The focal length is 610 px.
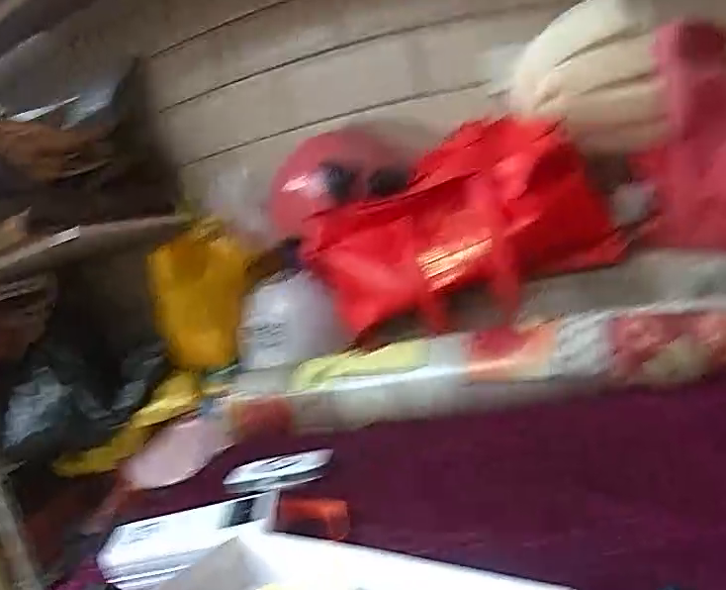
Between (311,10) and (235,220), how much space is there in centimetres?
47.0

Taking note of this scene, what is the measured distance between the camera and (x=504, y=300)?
0.732m

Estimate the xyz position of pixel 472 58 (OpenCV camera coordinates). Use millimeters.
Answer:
(196, -450, 1077)

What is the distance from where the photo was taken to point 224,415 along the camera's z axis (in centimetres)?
79.7

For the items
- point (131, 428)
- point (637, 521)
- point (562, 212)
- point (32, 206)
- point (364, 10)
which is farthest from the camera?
point (364, 10)

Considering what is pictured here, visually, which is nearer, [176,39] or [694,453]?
[694,453]

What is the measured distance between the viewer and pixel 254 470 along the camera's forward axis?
2.065 ft

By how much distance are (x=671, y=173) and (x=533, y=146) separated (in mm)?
185

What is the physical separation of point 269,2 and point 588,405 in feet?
3.317

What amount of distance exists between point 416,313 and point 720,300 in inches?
15.25

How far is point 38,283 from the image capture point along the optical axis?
1.184 meters

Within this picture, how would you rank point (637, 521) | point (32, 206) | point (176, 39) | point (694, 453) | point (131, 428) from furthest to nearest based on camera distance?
point (176, 39) > point (131, 428) > point (32, 206) > point (694, 453) > point (637, 521)

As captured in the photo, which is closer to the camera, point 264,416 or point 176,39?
point 264,416

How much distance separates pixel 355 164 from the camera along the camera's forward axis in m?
0.945

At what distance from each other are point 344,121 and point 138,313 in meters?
0.610

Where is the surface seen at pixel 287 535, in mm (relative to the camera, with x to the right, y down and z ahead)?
(-65, 198, 479)

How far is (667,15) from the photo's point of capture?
3.141ft

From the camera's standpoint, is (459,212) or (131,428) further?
(131,428)

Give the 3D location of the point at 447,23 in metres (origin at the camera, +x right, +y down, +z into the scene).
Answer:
(0.152, -0.525, 1.078)

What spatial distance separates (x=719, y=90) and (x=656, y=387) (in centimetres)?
39.8

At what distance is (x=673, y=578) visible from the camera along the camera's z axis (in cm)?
31.2

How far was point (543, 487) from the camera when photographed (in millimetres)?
474

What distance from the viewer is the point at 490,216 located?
2.448ft
